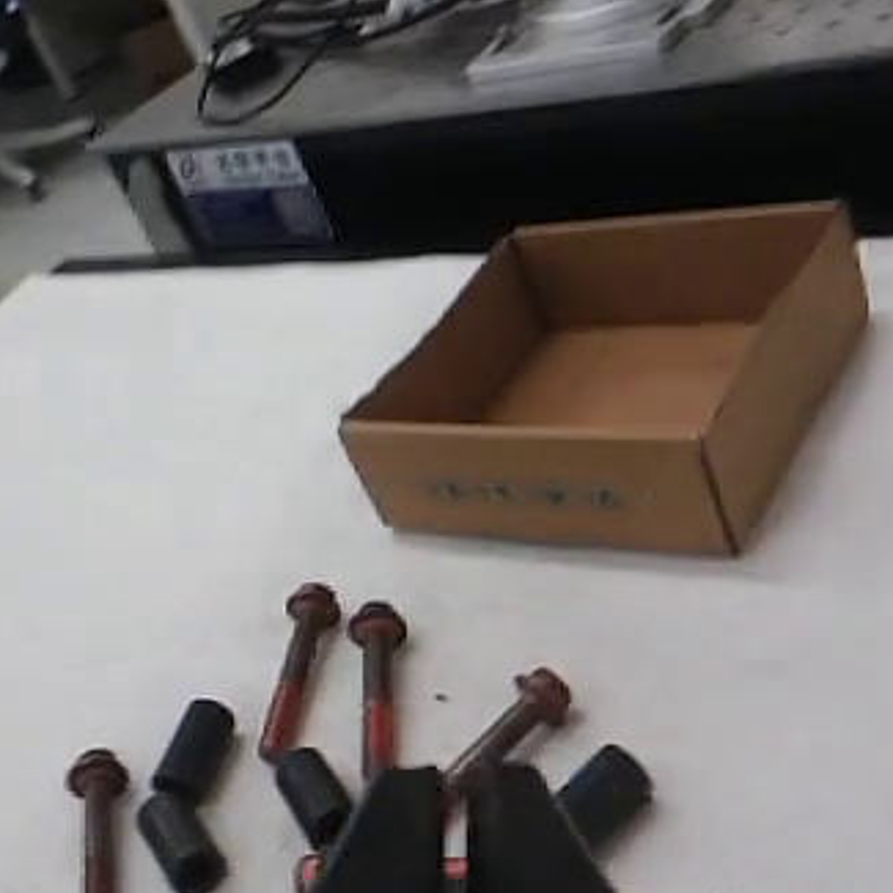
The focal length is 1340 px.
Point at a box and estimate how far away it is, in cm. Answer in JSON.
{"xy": [548, 495], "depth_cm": 45.6}
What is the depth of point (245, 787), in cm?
43.0
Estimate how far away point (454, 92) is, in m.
0.74
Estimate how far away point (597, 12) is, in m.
0.70
